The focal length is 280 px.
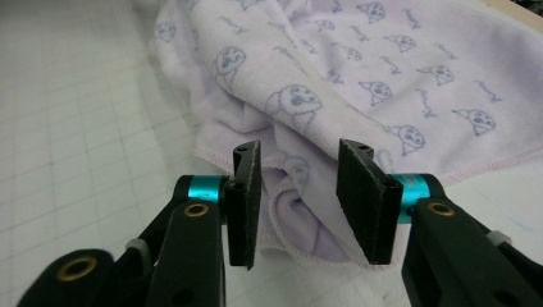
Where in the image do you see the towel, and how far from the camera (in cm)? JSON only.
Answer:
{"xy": [357, 70], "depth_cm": 24.2}

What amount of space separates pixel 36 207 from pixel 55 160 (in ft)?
0.116

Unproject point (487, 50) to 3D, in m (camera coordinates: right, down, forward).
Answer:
(0.206, -0.098, 0.263)

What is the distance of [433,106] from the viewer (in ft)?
0.720

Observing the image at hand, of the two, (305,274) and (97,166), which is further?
(97,166)

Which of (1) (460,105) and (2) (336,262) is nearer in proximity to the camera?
(2) (336,262)

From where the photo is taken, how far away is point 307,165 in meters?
0.142

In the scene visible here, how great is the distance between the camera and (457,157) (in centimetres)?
19.5

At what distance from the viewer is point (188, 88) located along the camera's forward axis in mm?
205

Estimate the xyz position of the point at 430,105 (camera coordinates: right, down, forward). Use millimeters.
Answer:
(127, -38, 221)

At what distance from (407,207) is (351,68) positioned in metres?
0.193

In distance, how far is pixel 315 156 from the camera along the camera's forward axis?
0.143 metres

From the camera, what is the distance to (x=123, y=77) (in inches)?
9.47

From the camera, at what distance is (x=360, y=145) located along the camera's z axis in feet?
0.332

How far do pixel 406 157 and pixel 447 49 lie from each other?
0.472 feet

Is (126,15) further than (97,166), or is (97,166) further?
(126,15)

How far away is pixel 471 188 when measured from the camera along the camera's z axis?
0.183 metres

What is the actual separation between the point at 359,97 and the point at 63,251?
0.738 ft
